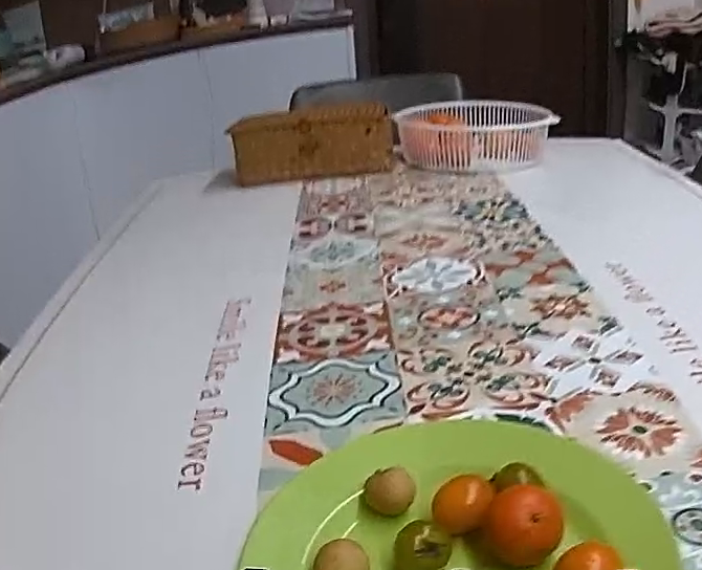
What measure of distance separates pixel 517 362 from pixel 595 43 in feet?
7.11

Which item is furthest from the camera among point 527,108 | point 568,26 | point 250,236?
point 568,26

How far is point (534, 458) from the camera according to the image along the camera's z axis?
348 millimetres

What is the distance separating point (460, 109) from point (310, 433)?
0.87 metres

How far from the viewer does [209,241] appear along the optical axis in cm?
81.9

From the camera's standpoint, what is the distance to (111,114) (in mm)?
1881

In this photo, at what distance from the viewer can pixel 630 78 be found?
84.37 inches

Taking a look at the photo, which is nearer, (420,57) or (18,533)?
(18,533)

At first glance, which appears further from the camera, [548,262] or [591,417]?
[548,262]

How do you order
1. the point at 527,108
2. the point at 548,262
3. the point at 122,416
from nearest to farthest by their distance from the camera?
the point at 122,416
the point at 548,262
the point at 527,108

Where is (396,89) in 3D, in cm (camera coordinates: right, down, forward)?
(8.3, -40.5, 128.6)

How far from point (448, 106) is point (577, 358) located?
0.78 metres

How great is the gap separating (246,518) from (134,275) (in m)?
0.47

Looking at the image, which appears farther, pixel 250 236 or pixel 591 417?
pixel 250 236

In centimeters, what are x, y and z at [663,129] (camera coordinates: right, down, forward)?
(103.9, -57.8, 199.2)

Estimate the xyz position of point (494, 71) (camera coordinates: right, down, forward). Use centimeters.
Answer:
(51.3, -82.9, 232.9)

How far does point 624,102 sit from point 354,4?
3.397 feet

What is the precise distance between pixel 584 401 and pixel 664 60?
1.86 meters

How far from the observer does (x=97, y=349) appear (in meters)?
0.58

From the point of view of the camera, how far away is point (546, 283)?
597mm

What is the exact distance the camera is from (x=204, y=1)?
195.4 cm

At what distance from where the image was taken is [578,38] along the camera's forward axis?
2263 millimetres

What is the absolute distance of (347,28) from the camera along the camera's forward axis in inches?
72.41
